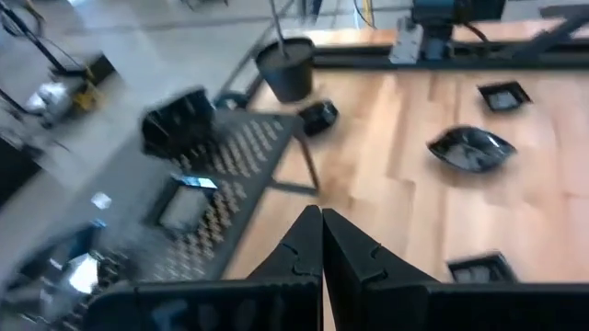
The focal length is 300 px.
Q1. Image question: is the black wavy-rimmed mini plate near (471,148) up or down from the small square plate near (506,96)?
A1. down

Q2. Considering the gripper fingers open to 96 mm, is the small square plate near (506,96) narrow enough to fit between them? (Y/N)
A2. Y

